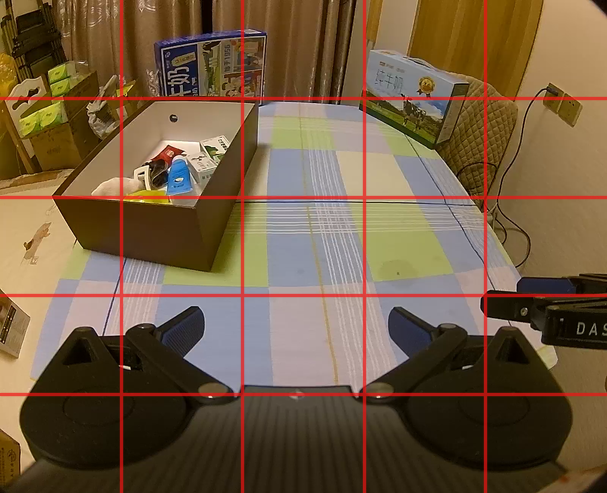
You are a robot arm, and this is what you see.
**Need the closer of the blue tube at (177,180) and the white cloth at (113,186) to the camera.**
The white cloth is closer to the camera.

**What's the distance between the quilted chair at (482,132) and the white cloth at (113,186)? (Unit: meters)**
Close to 1.083 m.

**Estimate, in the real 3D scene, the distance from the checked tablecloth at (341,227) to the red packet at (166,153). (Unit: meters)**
That's roughly 0.372 m.

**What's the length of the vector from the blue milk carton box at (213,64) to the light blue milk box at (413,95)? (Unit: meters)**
It comes to 0.512 m.

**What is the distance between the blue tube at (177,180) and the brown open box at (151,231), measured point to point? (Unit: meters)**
About 0.164 m, straight-line.

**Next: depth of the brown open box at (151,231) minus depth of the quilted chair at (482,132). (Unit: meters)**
My estimate is -0.485 m.

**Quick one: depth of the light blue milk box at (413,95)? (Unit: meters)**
0.623 m.

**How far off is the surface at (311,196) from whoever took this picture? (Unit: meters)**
Its depth is about 0.494 m.

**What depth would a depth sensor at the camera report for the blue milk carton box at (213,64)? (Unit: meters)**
Depth: 0.569 m.

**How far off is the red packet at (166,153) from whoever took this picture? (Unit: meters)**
The camera is 0.508 m from the red packet at (166,153).

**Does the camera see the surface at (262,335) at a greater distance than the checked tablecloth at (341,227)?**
no

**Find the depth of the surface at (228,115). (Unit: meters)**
Maybe 0.529 m.

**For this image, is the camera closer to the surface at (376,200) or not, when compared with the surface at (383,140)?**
yes

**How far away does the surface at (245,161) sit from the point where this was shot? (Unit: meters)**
It's roughly 0.494 m from the lens.

